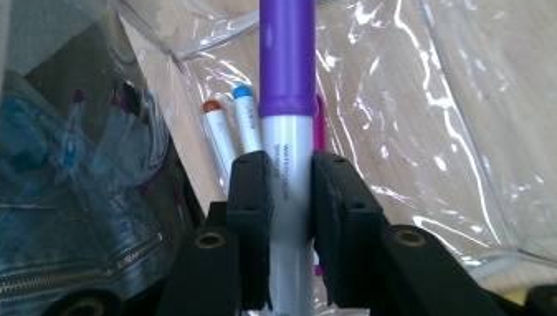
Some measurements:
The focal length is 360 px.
What's nearer the camera in this picture, the surface at (336, 267) or the surface at (499, 85)?
The surface at (336, 267)
What's nearer the camera in this picture, the surface at (291, 303) or the surface at (223, 73)?
The surface at (291, 303)
Determine the distance from the surface at (445, 83) to the surface at (209, 28).
Approx. 7 in
Is the gap between the camera and the surface at (209, 28) smaller than 20 in? Reply YES or NO.
YES
From where this photo was taken, how far away is the surface at (80, 212)?
Approx. 11 in
distance from camera to the surface at (445, 83)?
Approx. 11 in
